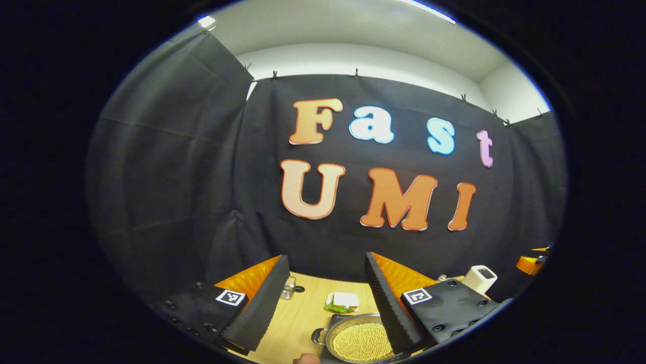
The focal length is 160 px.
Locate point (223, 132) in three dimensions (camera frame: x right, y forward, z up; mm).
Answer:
(-503, 673, 292)

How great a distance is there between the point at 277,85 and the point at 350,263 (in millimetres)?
1221

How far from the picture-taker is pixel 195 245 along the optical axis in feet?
1.60

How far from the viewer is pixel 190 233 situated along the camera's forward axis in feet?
1.54

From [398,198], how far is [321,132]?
49.2 cm

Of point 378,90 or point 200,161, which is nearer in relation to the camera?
point 200,161

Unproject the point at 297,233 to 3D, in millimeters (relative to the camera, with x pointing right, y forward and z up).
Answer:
(-124, 755, -279)

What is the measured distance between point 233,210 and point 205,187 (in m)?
0.24

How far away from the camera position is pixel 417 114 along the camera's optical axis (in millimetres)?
667

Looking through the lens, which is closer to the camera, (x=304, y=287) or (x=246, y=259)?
(x=304, y=287)

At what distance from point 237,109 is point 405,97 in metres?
0.94

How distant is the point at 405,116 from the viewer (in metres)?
0.68

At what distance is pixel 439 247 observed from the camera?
2.058ft

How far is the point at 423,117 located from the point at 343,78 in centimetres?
52.4

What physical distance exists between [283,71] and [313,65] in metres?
0.22

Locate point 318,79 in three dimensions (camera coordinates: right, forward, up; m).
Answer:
(-0.026, 0.778, 0.703)

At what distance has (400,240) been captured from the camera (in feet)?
2.19

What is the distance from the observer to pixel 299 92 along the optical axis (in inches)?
30.34

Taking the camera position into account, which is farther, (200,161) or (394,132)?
(394,132)

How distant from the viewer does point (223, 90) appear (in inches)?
23.06

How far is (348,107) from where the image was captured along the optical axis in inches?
28.45
